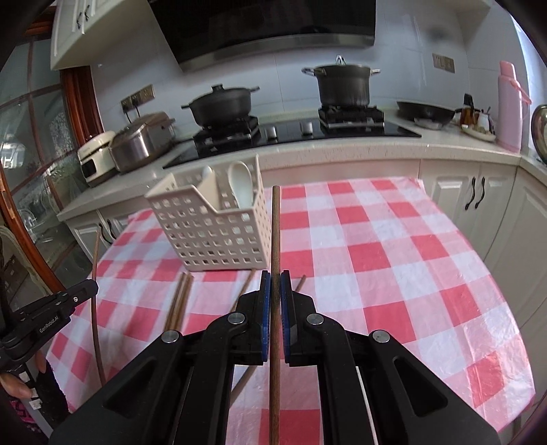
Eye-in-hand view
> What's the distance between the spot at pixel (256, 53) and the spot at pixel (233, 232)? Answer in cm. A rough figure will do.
My estimate is 96 centimetres.
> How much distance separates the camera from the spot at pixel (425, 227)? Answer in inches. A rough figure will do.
Roughly 12 inches from the viewpoint.
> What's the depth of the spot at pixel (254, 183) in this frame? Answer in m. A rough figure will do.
Close to 0.30 metres.
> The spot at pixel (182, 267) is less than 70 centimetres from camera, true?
yes
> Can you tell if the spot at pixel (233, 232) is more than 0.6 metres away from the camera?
no
